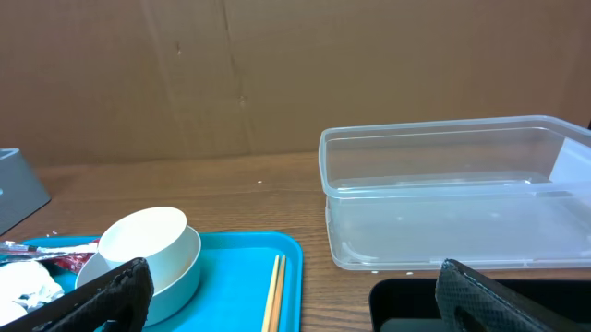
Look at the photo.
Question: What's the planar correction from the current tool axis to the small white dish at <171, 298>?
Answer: 0.116 meters to the left, then 0.162 meters down

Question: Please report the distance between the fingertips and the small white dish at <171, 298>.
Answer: 0.239 meters

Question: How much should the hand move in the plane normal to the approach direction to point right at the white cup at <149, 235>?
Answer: 0.139 meters to the left, then 0.110 meters down

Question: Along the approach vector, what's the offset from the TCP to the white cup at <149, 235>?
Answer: 0.160 meters

